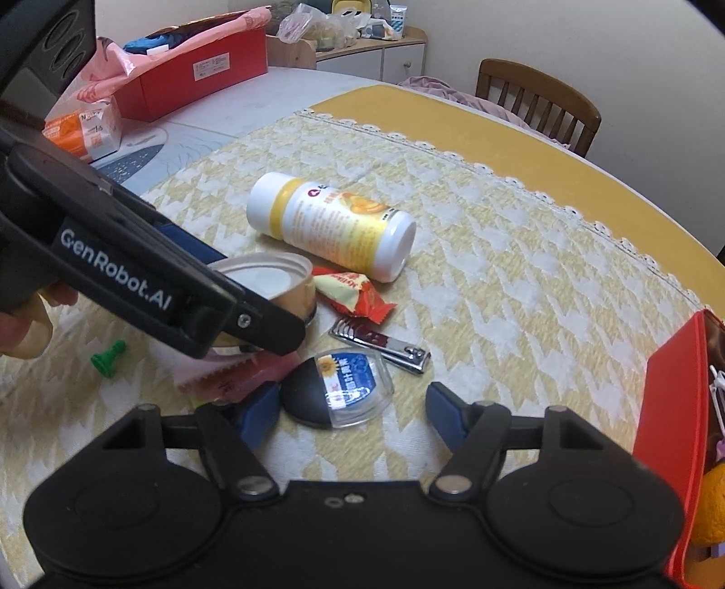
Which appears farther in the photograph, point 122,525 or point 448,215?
point 448,215

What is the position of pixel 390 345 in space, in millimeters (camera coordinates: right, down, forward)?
(19, 19, 181)

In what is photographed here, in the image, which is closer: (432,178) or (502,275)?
(502,275)

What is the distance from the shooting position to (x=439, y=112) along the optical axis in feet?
1.330

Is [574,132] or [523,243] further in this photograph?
[574,132]

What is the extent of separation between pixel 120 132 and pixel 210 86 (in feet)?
0.617

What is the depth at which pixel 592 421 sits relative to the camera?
0.159 meters

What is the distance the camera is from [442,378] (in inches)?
6.99

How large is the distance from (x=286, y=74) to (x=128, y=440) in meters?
0.692

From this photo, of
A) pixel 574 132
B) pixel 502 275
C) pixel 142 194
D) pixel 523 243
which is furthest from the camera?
pixel 574 132

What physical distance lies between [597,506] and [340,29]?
2.860ft

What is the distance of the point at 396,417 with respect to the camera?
0.163 meters

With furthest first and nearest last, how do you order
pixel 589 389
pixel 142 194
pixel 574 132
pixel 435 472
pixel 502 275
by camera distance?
pixel 574 132 → pixel 142 194 → pixel 502 275 → pixel 589 389 → pixel 435 472

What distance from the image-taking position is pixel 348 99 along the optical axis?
0.423 meters

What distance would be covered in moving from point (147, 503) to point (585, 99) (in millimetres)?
1050

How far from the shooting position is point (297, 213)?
0.197 metres

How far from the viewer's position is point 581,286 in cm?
22.2

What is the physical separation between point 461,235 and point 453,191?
0.062 m

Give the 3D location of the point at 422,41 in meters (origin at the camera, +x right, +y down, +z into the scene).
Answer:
(0.219, -0.885, 0.837)

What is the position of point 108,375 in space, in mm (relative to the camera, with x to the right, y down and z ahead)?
(-148, 39, 161)

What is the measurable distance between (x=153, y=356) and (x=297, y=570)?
178mm

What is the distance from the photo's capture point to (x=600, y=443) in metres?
0.063

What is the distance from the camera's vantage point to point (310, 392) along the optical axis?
0.504ft
